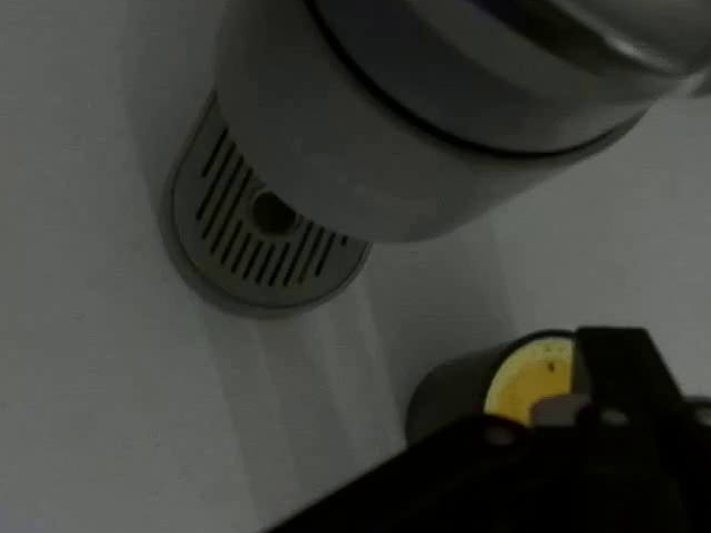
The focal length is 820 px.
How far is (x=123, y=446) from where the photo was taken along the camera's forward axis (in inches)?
16.35

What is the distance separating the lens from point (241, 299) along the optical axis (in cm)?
43.6

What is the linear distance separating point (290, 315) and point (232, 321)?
0.098 ft

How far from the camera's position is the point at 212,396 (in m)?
0.432

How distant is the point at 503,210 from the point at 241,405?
198 millimetres

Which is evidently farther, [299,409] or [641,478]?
[299,409]

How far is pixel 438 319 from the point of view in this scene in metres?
0.477

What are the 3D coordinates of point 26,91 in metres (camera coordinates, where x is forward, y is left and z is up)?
(0.434, 0.160, 0.086)

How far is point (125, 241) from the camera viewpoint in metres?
0.434

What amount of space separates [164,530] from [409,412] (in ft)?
0.454

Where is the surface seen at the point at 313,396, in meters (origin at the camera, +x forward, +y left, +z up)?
(0.447, 0.022, -0.070)

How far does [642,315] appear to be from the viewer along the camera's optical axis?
1.713 ft

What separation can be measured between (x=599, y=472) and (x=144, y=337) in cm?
35.3

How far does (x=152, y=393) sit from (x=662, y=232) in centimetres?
34.2

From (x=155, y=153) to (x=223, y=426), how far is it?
0.480ft

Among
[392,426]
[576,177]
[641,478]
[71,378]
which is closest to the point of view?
[641,478]

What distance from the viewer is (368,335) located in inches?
18.22

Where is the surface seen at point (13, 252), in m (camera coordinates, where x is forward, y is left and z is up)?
(0.417, 0.160, 0.006)

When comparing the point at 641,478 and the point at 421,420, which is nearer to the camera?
the point at 641,478

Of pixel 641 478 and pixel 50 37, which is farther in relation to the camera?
pixel 50 37

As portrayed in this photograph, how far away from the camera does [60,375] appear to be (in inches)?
16.28

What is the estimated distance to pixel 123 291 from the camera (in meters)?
0.429

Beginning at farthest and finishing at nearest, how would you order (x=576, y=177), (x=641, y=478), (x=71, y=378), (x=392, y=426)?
(x=576, y=177), (x=392, y=426), (x=71, y=378), (x=641, y=478)
